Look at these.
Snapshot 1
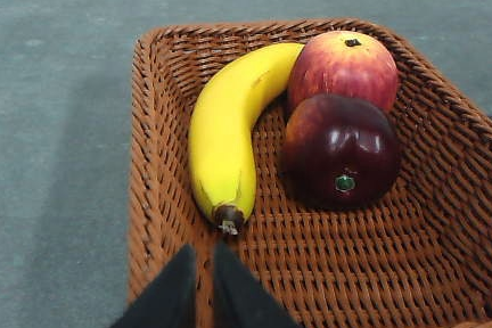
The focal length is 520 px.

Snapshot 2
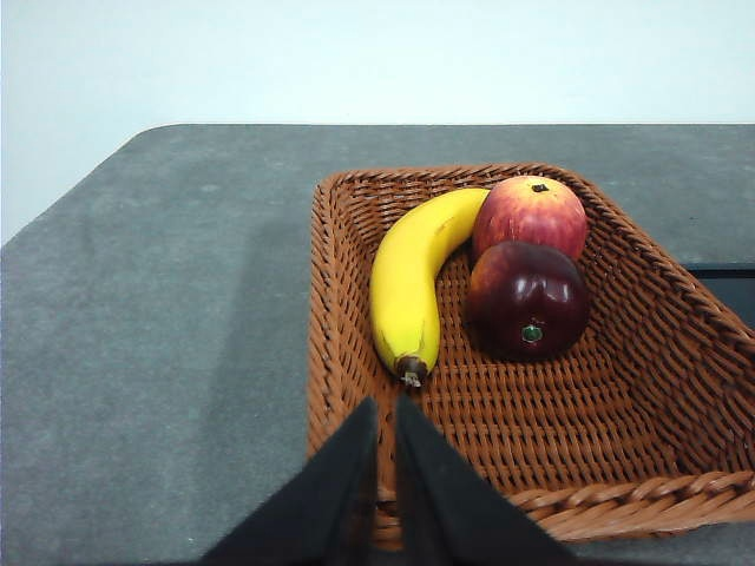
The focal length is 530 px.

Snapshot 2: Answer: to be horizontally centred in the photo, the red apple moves left.
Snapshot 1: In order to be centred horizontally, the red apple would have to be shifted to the left.
